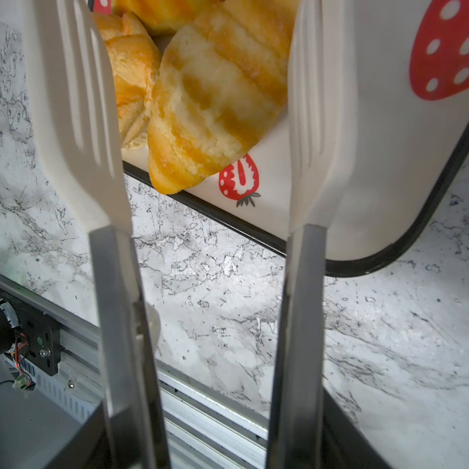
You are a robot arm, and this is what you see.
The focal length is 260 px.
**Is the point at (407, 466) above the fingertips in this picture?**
no

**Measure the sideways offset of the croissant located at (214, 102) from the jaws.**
left by 0.4 inches

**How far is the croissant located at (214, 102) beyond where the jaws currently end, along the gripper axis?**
approximately 3.1 inches

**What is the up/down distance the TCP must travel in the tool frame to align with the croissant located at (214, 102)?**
up by 3.2 inches

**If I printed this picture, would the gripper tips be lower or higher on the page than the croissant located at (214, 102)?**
lower

